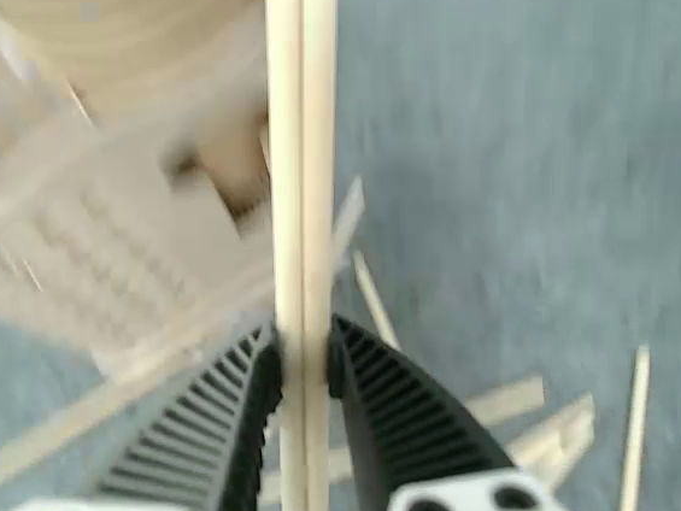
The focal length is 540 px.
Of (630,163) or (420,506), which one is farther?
(630,163)

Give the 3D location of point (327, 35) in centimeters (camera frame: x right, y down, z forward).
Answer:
(-0.2, -3.8, 9.4)

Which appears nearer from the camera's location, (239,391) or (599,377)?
(239,391)

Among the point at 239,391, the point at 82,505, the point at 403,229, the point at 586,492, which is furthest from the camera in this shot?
the point at 403,229

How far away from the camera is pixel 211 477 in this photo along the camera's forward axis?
81 millimetres

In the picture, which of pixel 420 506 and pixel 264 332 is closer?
pixel 420 506

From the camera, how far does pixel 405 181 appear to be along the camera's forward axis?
0.993 feet

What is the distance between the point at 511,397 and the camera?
259 millimetres

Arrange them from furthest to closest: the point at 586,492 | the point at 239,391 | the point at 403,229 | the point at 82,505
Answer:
the point at 403,229, the point at 586,492, the point at 239,391, the point at 82,505

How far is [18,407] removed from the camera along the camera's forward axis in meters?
0.276

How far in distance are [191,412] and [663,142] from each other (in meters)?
0.300

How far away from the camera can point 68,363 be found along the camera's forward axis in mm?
283

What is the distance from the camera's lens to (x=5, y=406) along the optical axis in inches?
10.91

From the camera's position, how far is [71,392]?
27.7 centimetres

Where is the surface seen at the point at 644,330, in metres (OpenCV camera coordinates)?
(0.149, 0.037, 0.265)

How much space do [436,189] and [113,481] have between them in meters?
0.245

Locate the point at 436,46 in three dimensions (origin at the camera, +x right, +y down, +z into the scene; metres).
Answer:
(0.059, -0.128, 0.333)

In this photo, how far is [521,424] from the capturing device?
0.834ft

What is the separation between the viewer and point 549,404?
0.257 m

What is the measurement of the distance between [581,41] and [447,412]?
305 mm

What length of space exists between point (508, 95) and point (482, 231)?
8.8 centimetres

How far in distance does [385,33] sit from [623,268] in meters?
0.197

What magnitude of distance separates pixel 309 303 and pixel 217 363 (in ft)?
0.075
